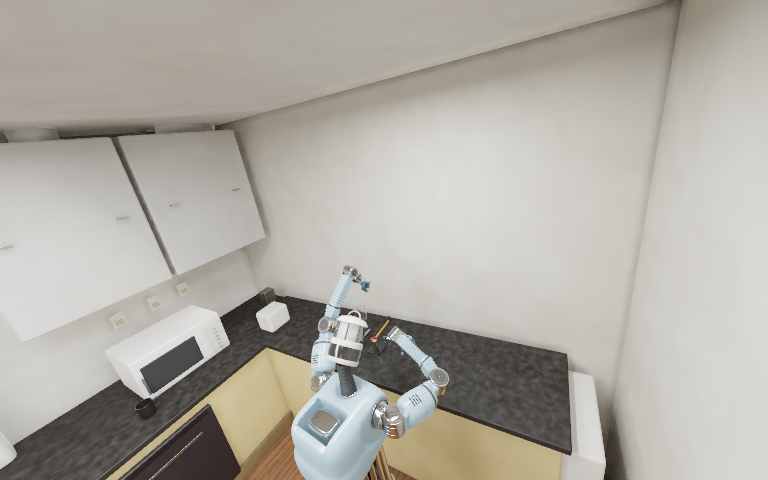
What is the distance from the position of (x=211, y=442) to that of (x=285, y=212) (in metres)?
1.846

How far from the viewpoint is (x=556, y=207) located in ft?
5.171

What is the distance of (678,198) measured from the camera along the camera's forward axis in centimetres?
105.1

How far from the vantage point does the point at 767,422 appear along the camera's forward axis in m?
0.587

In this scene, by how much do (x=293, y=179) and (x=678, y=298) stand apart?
2.452m

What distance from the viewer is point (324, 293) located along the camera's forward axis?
2.837 meters

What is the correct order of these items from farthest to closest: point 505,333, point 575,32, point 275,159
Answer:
point 275,159, point 505,333, point 575,32

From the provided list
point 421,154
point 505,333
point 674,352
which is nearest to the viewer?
point 674,352

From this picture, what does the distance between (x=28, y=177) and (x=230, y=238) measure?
1156 mm

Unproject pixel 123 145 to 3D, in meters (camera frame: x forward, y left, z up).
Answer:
(1.831, 1.676, 0.608)

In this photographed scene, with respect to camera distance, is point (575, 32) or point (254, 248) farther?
point (254, 248)

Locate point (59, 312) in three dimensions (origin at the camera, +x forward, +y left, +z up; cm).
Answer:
(162.2, 185.0, -41.3)

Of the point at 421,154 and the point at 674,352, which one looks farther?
the point at 421,154

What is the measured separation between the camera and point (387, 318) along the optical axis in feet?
7.924

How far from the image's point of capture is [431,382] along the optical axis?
1304 mm

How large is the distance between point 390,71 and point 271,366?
8.047 feet

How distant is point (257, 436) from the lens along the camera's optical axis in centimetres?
239.3

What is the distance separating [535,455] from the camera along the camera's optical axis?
145.7 cm

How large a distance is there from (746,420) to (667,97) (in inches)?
47.92

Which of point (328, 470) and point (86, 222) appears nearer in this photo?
point (328, 470)

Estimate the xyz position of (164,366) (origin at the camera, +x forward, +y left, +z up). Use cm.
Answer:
(201.6, 155.5, -89.6)

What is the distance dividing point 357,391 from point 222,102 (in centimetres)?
177.2

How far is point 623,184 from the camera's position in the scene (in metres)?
1.400
